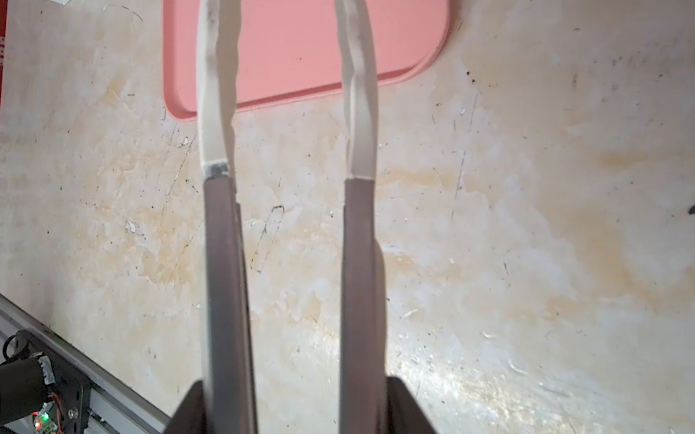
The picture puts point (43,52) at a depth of 0.524 meters.
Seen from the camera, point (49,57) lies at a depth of 0.513 meters.
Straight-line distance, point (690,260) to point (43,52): 0.702 meters.
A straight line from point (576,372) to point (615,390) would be 0.016 meters long.
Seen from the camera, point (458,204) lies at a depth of 0.251 meters.
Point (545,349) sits 0.235 meters from the camera.
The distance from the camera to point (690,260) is 0.205 meters.
